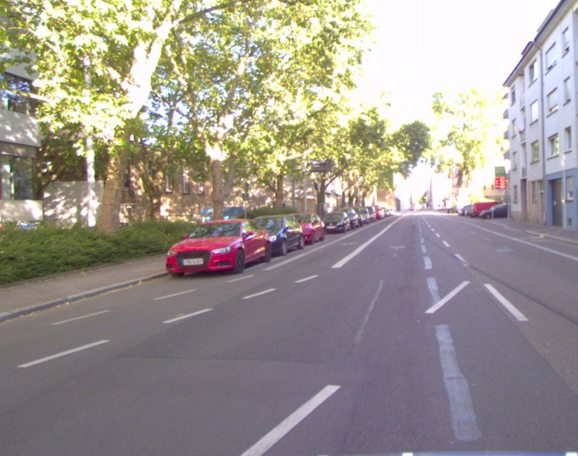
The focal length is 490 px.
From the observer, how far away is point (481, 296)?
8348 mm

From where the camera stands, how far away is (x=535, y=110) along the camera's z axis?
104 ft

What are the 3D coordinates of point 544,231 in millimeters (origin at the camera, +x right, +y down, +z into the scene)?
(13951, 249, 24023)

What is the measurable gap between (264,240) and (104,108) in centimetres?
555

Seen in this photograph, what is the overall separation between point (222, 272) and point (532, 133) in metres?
28.6

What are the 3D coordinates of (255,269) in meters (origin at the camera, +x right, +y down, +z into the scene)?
(-0.76, 1.20, 15.07)

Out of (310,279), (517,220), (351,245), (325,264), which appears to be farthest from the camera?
(517,220)

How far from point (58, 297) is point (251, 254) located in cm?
457

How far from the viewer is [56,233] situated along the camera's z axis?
52.0 feet

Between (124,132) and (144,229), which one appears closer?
(124,132)

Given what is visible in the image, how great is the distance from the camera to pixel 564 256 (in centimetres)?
1380

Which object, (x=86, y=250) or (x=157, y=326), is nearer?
(x=157, y=326)

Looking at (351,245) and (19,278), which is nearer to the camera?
(19,278)

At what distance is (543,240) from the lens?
20649 millimetres

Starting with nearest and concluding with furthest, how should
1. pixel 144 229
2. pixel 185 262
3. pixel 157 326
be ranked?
pixel 157 326 < pixel 185 262 < pixel 144 229

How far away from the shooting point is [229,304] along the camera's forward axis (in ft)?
31.7

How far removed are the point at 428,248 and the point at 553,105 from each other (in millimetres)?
16952

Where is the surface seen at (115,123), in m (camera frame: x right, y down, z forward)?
(-4.40, -2.86, 14.65)

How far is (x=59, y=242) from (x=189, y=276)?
4.46 meters

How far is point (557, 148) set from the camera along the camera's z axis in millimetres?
26924

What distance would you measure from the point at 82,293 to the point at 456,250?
11.3m

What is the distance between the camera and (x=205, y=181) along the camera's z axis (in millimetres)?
51447

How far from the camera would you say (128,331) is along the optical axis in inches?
320
